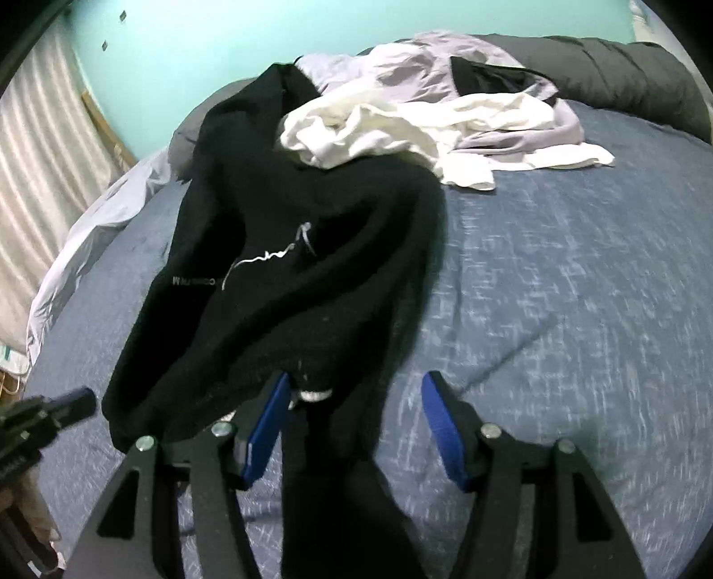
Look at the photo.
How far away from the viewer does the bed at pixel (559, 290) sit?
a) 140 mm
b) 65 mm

a) 140 mm

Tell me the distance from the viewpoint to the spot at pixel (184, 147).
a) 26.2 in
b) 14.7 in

a) 26.2 in

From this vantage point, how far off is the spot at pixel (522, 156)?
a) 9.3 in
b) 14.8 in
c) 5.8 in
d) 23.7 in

a) 9.3 in

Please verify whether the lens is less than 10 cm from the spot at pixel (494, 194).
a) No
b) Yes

a) No

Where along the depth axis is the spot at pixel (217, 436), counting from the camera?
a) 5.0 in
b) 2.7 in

b) 2.7 in

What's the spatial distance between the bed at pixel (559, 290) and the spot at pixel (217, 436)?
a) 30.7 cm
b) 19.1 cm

b) 19.1 cm

